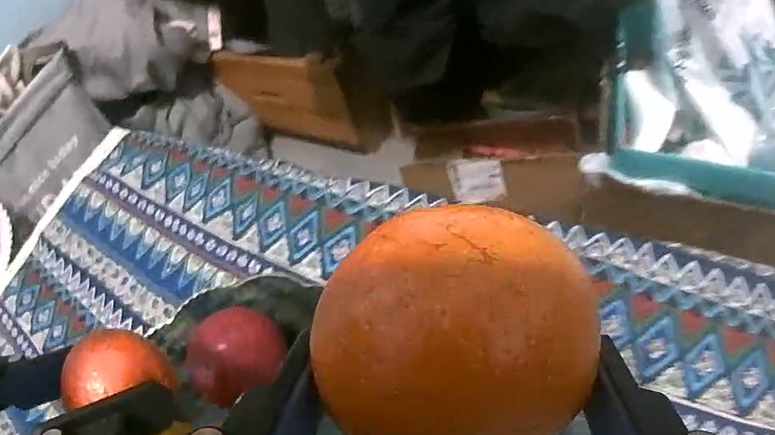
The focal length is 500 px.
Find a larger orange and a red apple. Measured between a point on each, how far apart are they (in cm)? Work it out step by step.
Larger orange: at (455, 344), depth ~ 7.8 cm
Red apple: at (238, 344), depth ~ 29.2 cm
Gap across the image ~ 15.0 cm
Depth gap = 29.2 - 7.8 = 21.4 cm
Total distance = sqrt(gap across the image**2 + depth gap**2) = sqrt(15.0**2 + 21.4**2) = 26.1 cm
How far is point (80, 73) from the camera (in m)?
0.65
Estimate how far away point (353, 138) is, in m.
0.91
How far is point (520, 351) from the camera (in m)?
0.08
